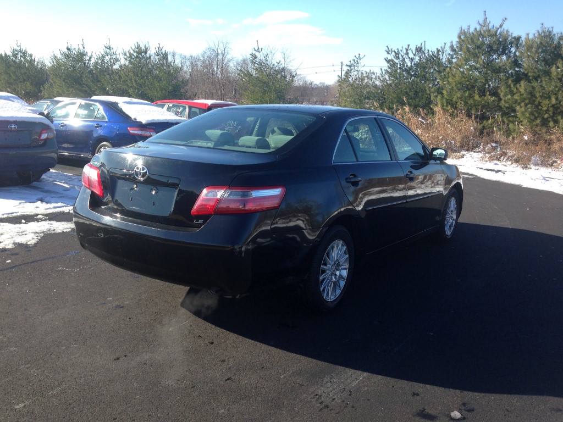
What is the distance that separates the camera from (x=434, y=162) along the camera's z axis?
607cm

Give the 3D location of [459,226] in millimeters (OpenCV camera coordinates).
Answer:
(2568, 218, 7688)

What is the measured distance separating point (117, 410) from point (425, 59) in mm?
20737

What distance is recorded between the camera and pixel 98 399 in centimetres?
293

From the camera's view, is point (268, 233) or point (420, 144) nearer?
point (268, 233)

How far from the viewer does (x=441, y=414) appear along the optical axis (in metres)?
2.95

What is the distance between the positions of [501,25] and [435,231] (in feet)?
48.7

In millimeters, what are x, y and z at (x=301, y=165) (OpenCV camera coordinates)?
(148, -338, 3934)

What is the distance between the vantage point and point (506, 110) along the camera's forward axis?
60.0 ft

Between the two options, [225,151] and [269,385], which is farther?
[225,151]

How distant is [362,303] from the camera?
4.52 m

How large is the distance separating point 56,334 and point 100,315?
407mm

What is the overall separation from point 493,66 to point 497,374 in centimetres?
1715

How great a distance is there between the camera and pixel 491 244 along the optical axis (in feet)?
21.7

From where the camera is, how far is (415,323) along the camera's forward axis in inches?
163

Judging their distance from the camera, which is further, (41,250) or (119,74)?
(119,74)

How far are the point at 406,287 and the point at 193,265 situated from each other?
2291mm

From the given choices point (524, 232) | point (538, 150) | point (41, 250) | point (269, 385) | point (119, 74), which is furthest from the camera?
point (119, 74)

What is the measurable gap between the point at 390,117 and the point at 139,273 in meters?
3.14

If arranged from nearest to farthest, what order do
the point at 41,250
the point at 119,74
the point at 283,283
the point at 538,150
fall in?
the point at 283,283 → the point at 41,250 → the point at 538,150 → the point at 119,74

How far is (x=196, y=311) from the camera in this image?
13.7ft

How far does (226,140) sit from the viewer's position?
432 cm

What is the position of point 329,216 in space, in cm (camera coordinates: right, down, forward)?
(36, 4, 399)
